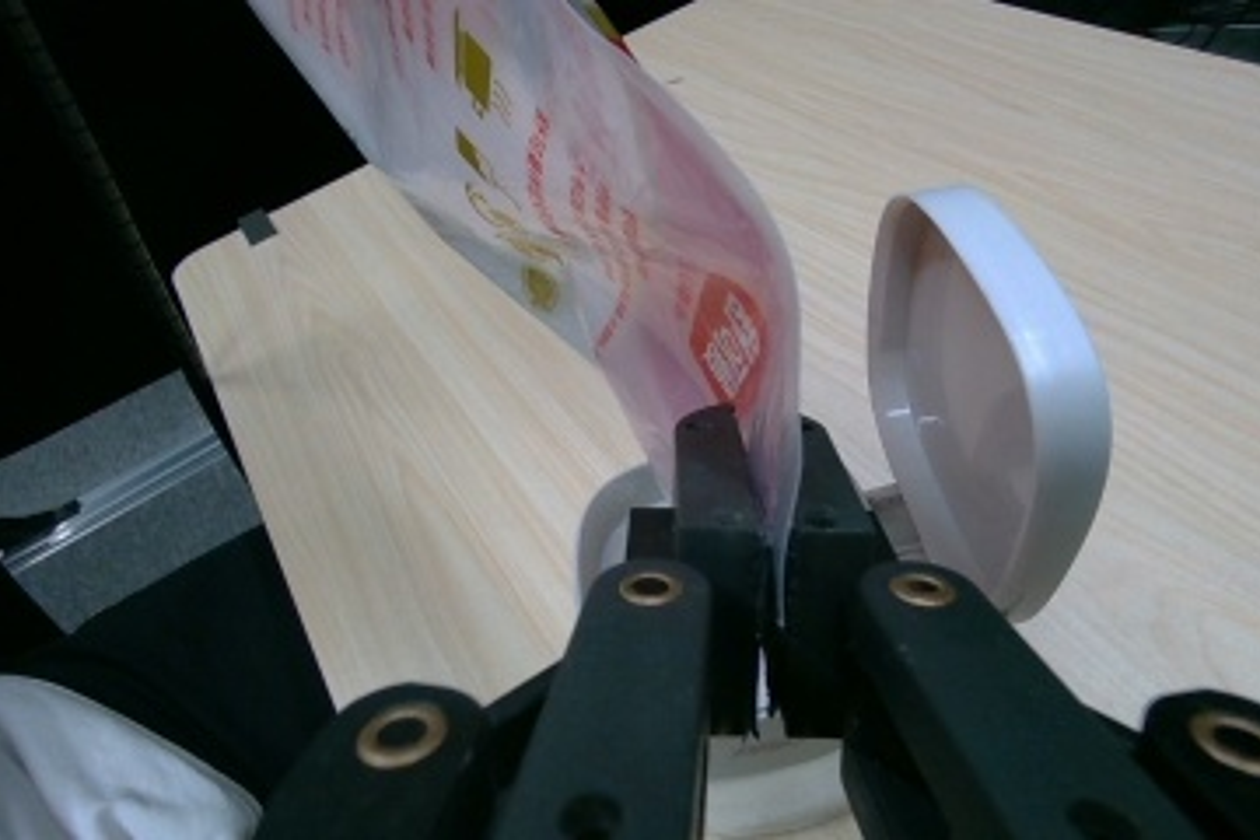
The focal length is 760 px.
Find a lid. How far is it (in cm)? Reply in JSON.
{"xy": [974, 481], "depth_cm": 16.7}
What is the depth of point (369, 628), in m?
0.313
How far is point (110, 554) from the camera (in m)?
1.199
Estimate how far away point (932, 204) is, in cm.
13.3
